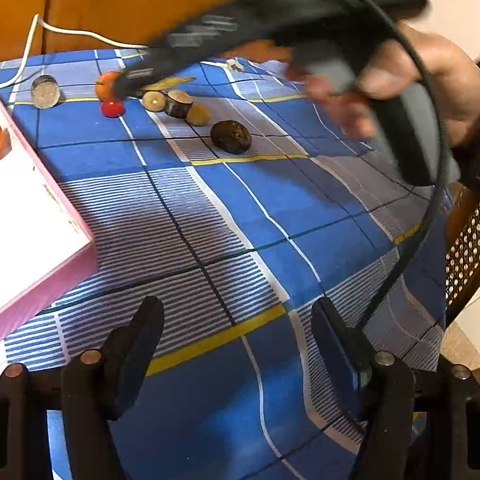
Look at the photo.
In a left-right flipped copy of this picture, which side would the dark fruit located at column 229, row 135 be on relative to the small red fruit located at column 112, row 108, right or left? Answer: Left
With x increasing toward the image's left edge, which of the dark fruit located at column 229, row 135 or the small red fruit located at column 112, row 108 has the larger x? Answer: The small red fruit
